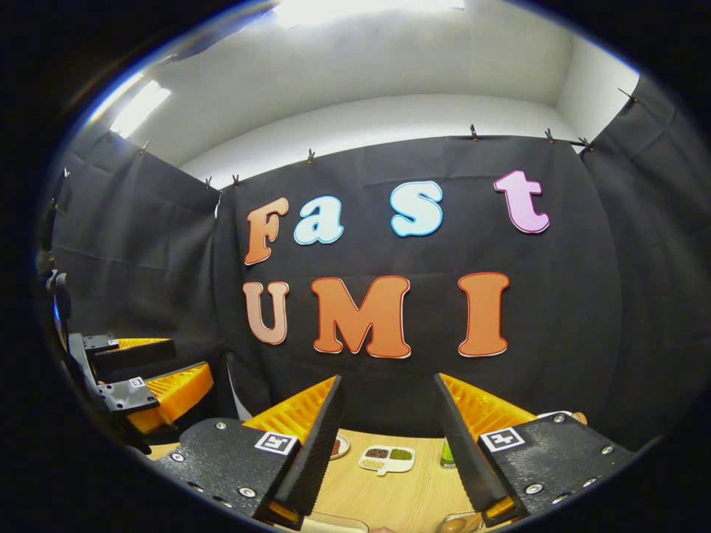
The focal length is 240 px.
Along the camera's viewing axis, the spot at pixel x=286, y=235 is 0.96 metres out.
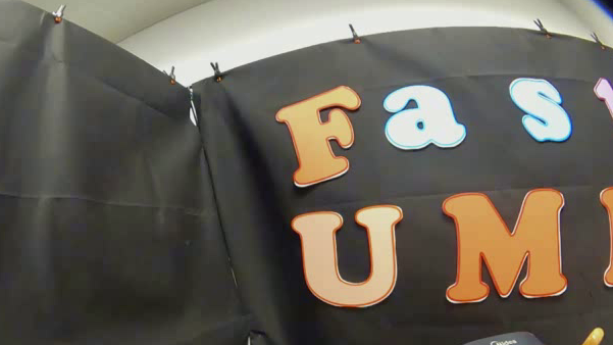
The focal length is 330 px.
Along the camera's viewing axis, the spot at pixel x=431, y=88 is 0.98 metres out.
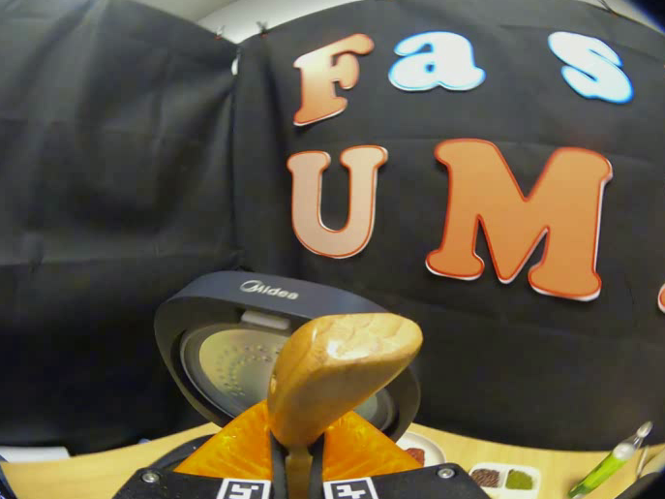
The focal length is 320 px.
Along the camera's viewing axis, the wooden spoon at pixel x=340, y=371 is 0.08 metres out.
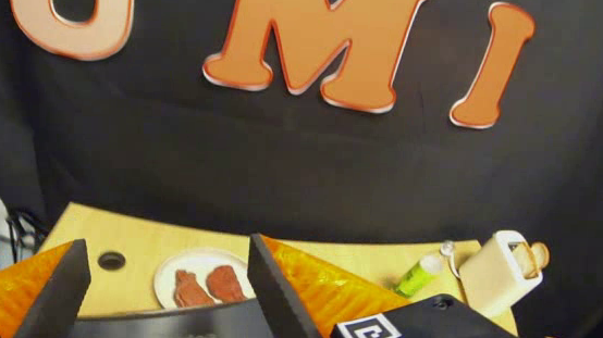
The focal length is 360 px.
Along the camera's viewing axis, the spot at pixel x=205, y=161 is 0.73 metres out.
